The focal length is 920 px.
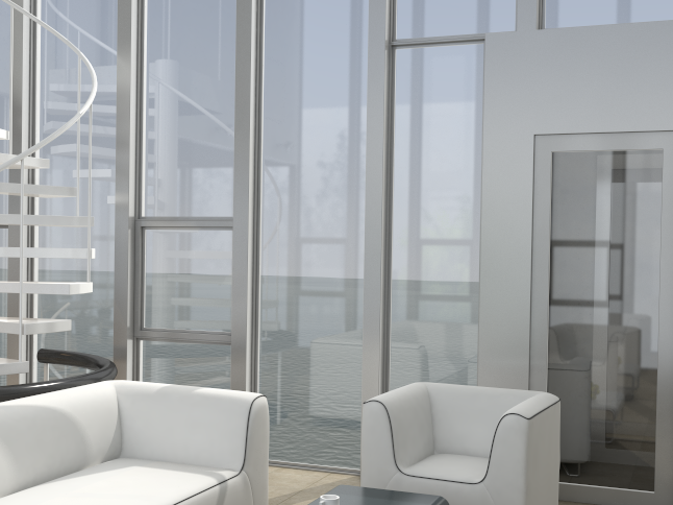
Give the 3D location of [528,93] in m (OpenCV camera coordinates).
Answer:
(1.11, -0.92, 5.35)

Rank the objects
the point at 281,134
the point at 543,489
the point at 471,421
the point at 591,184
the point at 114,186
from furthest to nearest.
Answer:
1. the point at 114,186
2. the point at 281,134
3. the point at 591,184
4. the point at 471,421
5. the point at 543,489

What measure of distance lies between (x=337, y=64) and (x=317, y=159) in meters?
0.61

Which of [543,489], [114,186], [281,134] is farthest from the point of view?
[114,186]

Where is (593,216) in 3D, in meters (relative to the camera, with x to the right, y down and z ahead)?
(1.46, -0.20, 5.24)

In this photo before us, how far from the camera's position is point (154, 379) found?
6384 millimetres

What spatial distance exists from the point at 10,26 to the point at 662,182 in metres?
4.38

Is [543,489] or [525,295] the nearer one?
[543,489]

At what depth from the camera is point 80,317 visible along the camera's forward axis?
260 inches

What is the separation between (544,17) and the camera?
543 cm

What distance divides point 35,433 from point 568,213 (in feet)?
10.2

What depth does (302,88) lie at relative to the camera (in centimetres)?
599

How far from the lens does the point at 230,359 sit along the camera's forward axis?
6.17 metres

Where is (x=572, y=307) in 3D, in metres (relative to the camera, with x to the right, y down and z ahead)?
(1.35, 0.31, 5.28)

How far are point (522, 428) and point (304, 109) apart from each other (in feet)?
9.05

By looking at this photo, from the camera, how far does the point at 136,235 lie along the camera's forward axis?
6.40 m

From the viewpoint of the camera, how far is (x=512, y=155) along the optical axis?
17.7 feet

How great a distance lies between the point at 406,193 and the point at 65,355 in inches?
101

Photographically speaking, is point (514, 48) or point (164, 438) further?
point (514, 48)

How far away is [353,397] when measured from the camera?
230 inches

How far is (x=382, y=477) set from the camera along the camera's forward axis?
14.3ft

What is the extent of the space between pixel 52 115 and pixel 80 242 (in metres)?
0.95
